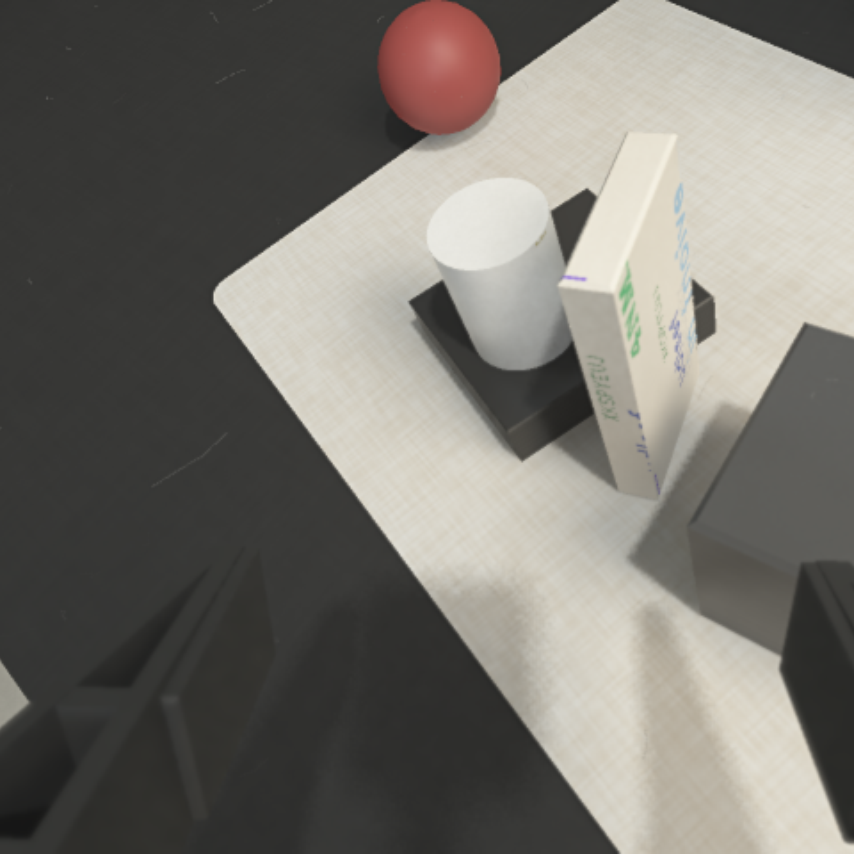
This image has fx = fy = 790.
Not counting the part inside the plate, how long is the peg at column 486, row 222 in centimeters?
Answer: 4
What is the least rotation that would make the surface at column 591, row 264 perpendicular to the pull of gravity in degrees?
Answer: 0
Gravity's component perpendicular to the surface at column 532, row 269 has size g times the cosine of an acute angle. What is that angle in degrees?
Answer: 90
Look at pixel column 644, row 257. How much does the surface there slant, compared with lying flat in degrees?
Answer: 90
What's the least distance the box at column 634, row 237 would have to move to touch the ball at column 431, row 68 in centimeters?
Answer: 12
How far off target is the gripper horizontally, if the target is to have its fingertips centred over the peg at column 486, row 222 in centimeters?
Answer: 11
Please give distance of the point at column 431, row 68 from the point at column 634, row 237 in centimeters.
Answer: 16
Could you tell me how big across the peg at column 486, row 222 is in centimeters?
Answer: 3
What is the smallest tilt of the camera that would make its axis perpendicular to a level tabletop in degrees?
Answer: 38
